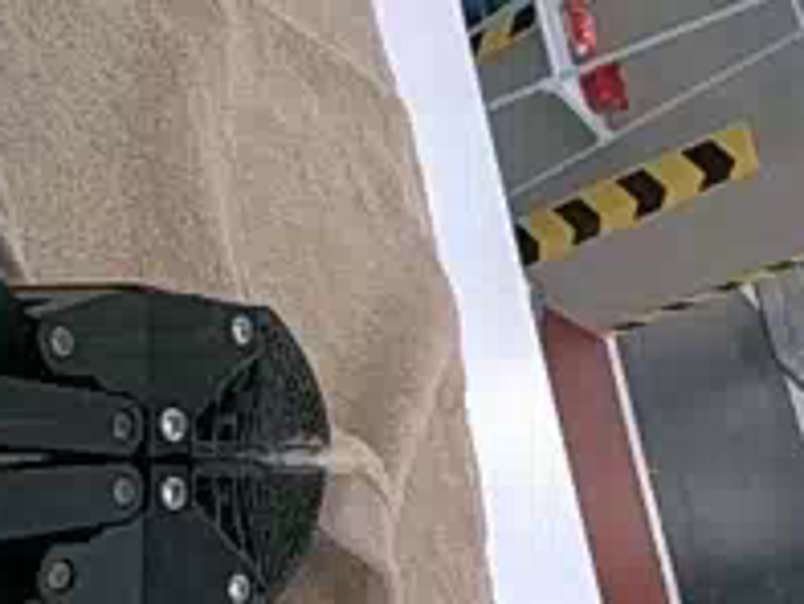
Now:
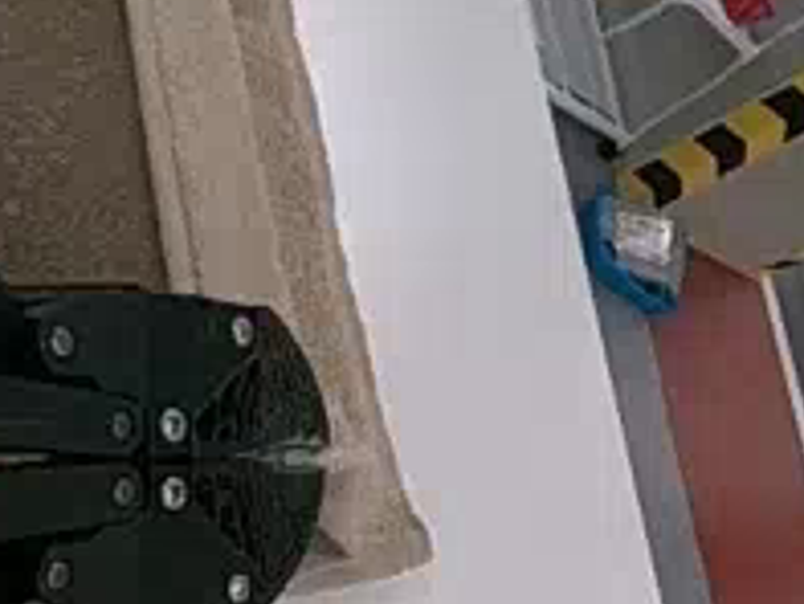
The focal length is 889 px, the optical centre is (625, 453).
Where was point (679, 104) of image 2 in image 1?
[541, 177]
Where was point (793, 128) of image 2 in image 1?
[644, 207]
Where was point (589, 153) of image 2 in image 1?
hidden
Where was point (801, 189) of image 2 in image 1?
[649, 261]
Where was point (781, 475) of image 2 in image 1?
[624, 523]
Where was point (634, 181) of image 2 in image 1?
hidden
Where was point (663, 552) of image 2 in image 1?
hidden
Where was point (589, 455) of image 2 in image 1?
[561, 492]
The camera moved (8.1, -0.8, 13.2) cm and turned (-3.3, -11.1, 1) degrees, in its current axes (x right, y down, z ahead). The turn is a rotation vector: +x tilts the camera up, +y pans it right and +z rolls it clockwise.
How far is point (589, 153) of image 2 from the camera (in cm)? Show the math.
In image 1: hidden, so can't triangulate
Estimated depth ~ 224.8 cm
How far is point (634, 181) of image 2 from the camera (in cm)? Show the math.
In image 1: hidden, so can't triangulate
Estimated depth ~ 229.3 cm
